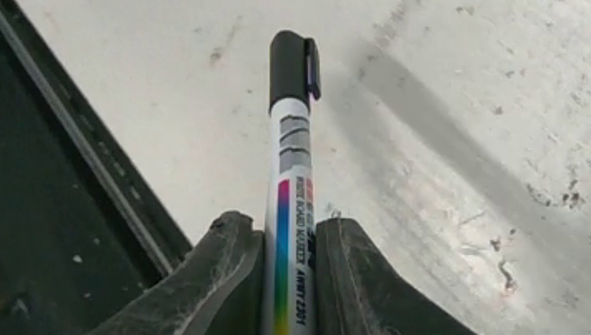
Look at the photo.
Looking at this photo, what's the depth of the surface at column 47, row 260?
325 mm

What's the depth of the marker at column 290, row 159 in this frame?
164 mm

Between the surface at column 47, row 260 and the marker at column 290, row 159, what's the distance?
199 mm

I need to know: is the surface at column 308, row 14 nearer the camera than the surface at column 433, row 184 is? Answer yes or no.
no

Can you tell how far the surface at column 340, row 255 is from the camera?
114 mm

Which is the more distant of the surface at column 481, row 214 and the surface at column 100, row 75?
the surface at column 100, row 75

What's the length of the vector from the surface at column 481, row 214 to the surface at column 308, row 14?
96 mm

